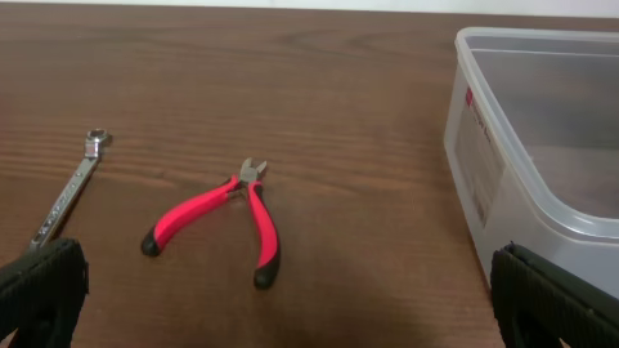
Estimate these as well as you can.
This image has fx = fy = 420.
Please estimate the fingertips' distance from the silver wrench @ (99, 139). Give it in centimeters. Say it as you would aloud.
twenty-nine centimetres

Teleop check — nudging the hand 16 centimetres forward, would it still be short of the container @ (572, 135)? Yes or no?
yes

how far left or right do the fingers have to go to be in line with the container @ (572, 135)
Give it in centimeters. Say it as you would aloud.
right: twenty-four centimetres

